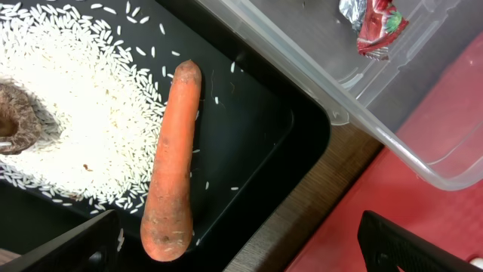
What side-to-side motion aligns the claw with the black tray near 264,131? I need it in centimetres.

right by 1.8

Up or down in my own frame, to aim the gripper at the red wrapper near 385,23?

up

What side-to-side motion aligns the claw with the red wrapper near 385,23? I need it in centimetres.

right by 9.3

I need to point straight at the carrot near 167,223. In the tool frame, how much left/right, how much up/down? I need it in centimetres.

left by 5.2 and down by 5.7

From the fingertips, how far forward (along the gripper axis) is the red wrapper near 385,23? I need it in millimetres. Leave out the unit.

102

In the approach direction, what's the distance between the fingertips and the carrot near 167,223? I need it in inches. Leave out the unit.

2.2

